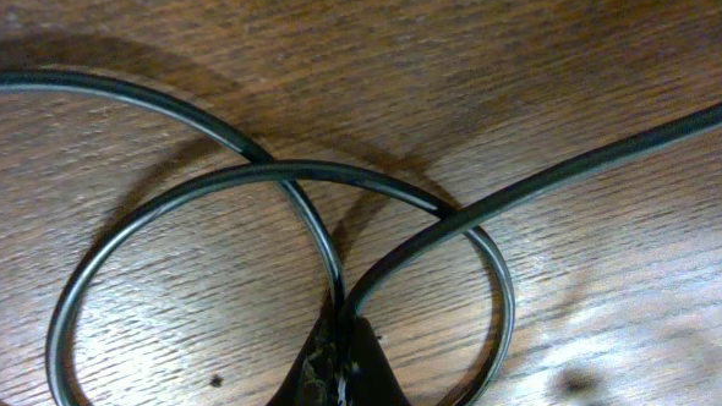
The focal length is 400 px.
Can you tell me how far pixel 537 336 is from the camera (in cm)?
11.0

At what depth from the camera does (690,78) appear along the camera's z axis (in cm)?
8.2

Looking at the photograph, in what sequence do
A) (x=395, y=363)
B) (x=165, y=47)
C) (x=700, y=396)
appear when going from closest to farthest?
(x=165, y=47) → (x=395, y=363) → (x=700, y=396)

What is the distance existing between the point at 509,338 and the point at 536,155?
0.05 metres

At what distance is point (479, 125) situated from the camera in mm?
79

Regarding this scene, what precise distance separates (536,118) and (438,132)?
0.067ft

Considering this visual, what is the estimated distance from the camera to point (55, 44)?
6.2 cm

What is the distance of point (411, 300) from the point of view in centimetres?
9.7

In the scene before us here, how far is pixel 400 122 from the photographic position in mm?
77

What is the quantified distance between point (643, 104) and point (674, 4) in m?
0.02

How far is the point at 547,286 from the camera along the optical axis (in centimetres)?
10.2

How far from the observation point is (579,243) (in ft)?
0.32

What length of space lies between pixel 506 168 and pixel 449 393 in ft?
0.23

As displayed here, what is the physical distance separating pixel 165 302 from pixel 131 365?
2.1cm

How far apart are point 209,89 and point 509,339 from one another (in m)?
0.09

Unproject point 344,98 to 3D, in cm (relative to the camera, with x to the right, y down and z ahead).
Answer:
(-0.3, -1.9, 7.3)

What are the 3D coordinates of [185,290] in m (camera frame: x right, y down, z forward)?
(-0.038, 0.019, 0.086)

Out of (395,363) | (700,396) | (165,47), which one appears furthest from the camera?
(700,396)

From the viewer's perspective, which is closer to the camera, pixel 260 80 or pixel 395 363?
pixel 260 80

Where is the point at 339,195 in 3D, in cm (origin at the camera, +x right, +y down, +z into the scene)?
(-0.4, -0.2, 8.1)

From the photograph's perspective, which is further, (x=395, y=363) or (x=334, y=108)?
(x=395, y=363)

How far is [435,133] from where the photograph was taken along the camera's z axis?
7.9cm

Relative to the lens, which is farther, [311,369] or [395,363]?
[395,363]
